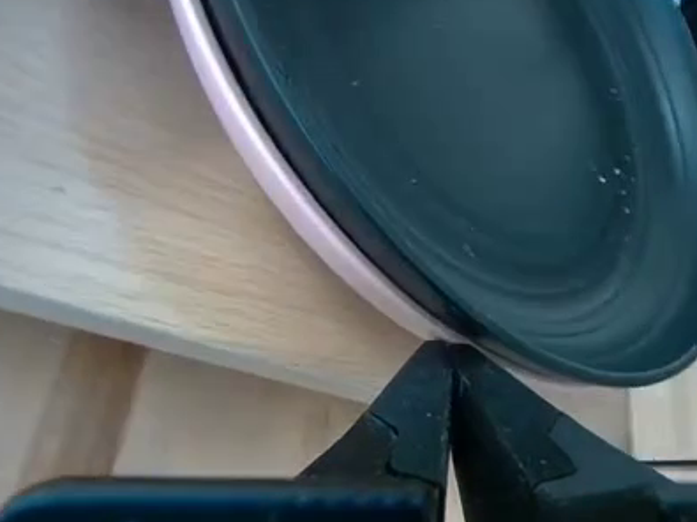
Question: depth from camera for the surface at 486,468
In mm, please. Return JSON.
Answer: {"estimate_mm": 75}

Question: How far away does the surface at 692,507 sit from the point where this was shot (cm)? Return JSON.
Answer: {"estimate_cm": 3.3}

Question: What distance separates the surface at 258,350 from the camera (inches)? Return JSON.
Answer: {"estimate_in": 4.8}

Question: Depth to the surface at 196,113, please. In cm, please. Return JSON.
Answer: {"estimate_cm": 13.1}

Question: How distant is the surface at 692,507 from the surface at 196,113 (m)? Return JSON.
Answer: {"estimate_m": 0.122}

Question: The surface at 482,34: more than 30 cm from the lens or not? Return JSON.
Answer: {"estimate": false}

